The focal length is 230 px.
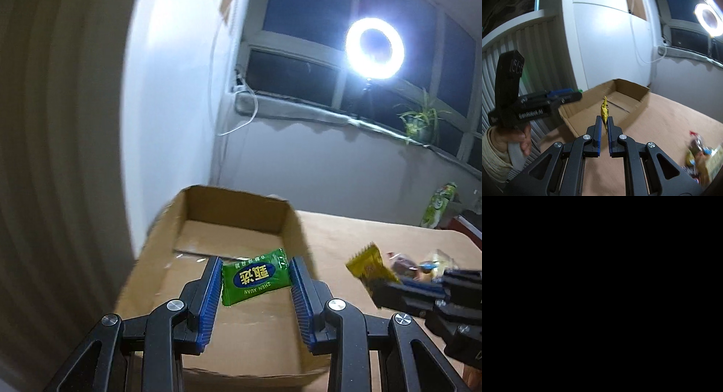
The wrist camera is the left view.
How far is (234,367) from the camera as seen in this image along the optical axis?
16.3cm

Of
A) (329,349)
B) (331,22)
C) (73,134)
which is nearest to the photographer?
(329,349)

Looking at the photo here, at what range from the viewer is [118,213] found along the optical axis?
0.168 metres

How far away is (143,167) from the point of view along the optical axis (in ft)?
0.674

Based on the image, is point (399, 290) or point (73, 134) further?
point (73, 134)

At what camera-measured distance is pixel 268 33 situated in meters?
1.214

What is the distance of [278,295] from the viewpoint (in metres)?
0.250

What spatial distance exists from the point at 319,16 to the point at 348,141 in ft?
3.573

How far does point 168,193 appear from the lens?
32.0 cm

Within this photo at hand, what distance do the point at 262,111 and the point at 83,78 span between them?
0.696 m

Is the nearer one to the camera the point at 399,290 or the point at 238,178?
the point at 399,290

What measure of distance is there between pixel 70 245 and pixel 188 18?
1.000 feet

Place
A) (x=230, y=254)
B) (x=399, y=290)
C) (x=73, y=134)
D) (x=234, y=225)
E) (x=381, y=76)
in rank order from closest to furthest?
(x=399, y=290) → (x=73, y=134) → (x=230, y=254) → (x=234, y=225) → (x=381, y=76)

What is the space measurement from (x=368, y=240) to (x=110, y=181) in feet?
1.409

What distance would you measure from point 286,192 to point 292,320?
27.18 inches

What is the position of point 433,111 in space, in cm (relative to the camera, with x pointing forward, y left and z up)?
(68.5, -86.0, 40.0)

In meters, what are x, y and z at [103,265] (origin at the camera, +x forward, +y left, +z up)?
(0.202, 0.150, -0.073)

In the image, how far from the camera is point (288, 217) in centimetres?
33.3

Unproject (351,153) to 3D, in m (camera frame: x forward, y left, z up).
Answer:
(0.802, -0.430, 0.172)

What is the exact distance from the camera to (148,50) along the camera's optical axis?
14.9 centimetres

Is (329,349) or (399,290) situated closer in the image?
(329,349)

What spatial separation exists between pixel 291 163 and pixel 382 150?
0.399 meters

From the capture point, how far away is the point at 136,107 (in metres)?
0.154
